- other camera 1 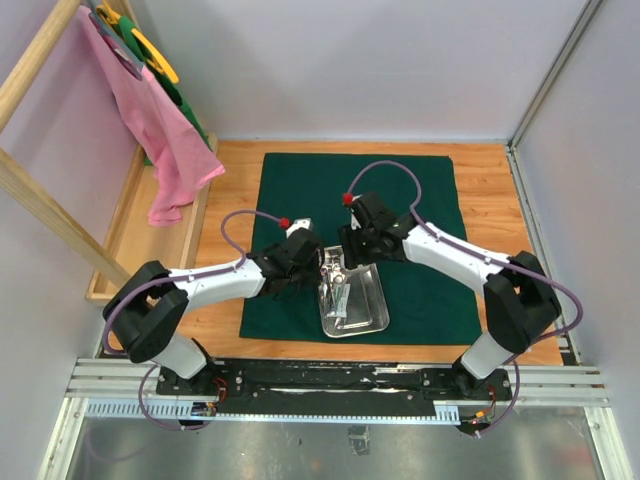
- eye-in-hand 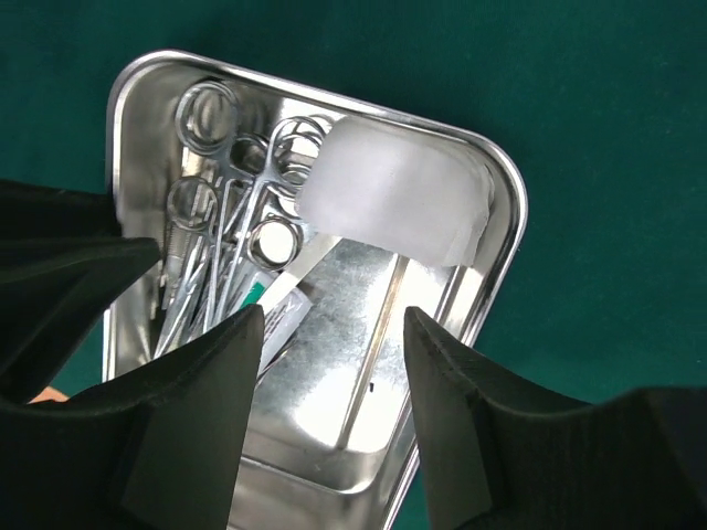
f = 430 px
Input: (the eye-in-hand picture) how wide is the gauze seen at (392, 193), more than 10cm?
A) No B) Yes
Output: A)
